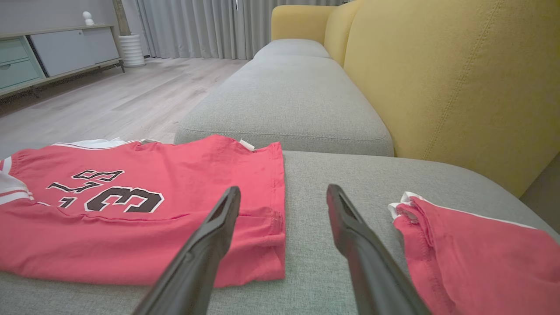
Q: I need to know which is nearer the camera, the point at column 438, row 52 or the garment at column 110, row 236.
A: the garment at column 110, row 236
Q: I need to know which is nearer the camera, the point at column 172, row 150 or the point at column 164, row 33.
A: the point at column 172, row 150
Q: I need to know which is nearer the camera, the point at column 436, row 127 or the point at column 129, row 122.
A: the point at column 436, row 127
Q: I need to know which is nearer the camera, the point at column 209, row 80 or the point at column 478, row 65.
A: the point at column 478, row 65
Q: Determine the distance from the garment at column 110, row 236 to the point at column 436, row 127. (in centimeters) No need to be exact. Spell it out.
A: fifty-six centimetres
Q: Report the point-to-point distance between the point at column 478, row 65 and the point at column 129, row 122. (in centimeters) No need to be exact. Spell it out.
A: one hundred sixty-three centimetres
